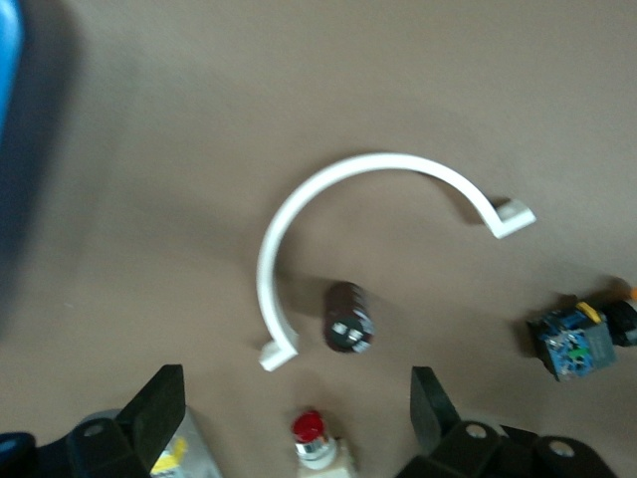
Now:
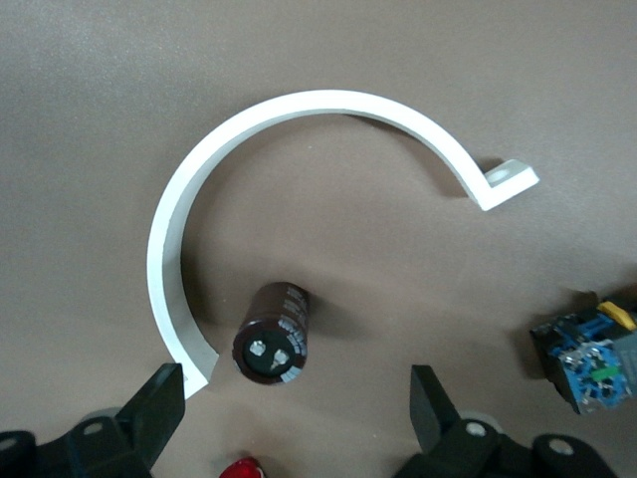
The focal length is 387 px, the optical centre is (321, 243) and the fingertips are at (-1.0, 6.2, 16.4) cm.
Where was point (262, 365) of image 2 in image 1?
[341, 340]
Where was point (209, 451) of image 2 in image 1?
[283, 405]
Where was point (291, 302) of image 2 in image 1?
[357, 297]
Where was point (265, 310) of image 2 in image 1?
[340, 302]
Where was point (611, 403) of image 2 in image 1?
[582, 374]
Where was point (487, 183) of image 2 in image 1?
[499, 219]
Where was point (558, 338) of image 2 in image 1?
[546, 327]
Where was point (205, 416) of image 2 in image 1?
[281, 380]
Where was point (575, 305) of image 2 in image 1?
[560, 304]
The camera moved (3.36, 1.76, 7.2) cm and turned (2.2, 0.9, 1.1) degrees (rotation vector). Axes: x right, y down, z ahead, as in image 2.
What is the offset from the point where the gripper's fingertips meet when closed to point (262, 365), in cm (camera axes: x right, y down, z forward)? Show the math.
Same point in image 1: (341, 340)
Lens distortion: small
Without the rotation = (341, 340) rotated by (-2.2, -0.9, -1.1) degrees = (337, 356)
Disparity in x = 337 - 262 = 75 px
Pixels from centre = 337 - 321 = 16 px
Depth = (focal length * move right - pixels from centre * move ahead) / disparity = (387 * 3.36 - 16 * 7.2) / 75 = (1300.32 - 115.2) / 75 = 1185.12 / 75 = 15.8 cm
Right of the camera = (x - centre x) * depth / focal length = (262 - 321) * 15.8 / 387 = -2.4 cm
Down from the camera = (y - centre y) * depth / focal length = (365 - 243) * 15.8 / 387 = 5.0 cm
Offset = (right, down, depth) - fingertips = (-2.4, 5.0, 15.8) - (-1.0, 6.2, 16.4) = (-1.4, -1.2, -0.6) cm
Would closing now pinch that exact spot? maybe
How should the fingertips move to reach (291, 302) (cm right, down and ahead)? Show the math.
Same point in image 1: (357, 297)
Lens distortion: small
Without the rotation = (357, 297) rotated by (-2.2, -0.9, -1.1) degrees = (352, 312)
Disparity in x = 352 - 291 = 61 px
Pixels from centre = 352 - 321 = 31 px
Depth = (focal length * move right - pixels from centre * move ahead) / disparity = (387 * 3.36 - 31 * 7.2) / 61 = (1300.32 - 223.2) / 61 = 1077.12 / 61 = 17.7 cm
Right of the camera = (x - centre x) * depth / focal length = (291 - 321) * 17.7 / 387 = -1.4 cm
Down from the camera = (y - centre y) * depth / focal length = (302 - 243) * 17.7 / 387 = 2.7 cm
Offset = (right, down, depth) - fingertips = (-1.4, 2.7, 17.7) - (-1.0, 6.2, 16.4) = (-0.4, -3.5, 1.3) cm
Would closing now pinch that exact spot? no
